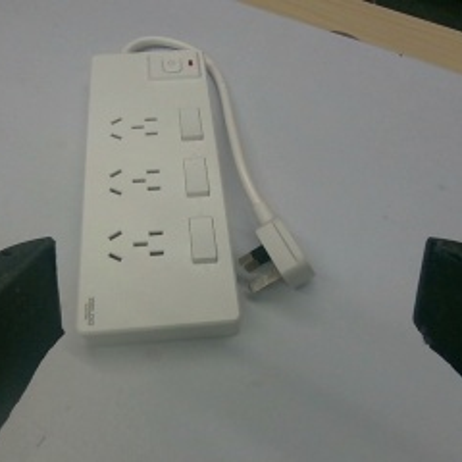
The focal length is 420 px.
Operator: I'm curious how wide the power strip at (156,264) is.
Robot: About 82 mm
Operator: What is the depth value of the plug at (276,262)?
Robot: About 225 mm
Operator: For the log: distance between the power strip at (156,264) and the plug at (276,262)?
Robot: About 65 mm
